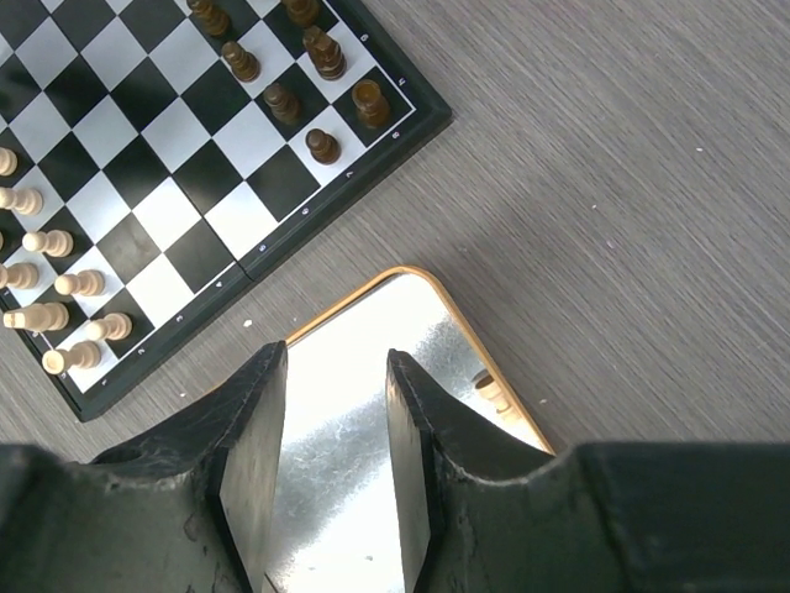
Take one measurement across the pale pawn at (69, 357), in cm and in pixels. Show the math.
True span ~ 3.2 cm
Endpoints: (42, 363), (99, 352)
Span in pixels = sqrt((99 - 42)**2 + (363 - 352)**2) = 58 px
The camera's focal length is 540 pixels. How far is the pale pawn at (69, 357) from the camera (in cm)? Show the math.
Distance = focal length * true span / span in pixels = 540 * 3.2 / 58 = 29.8 cm
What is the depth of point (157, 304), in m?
0.314
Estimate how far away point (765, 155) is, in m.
0.267
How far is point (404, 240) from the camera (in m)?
0.302
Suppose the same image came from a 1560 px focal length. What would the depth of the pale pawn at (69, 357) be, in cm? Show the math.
Distance = focal length * true span / span in pixels = 1560 * 3.2 / 58 = 86.1 cm
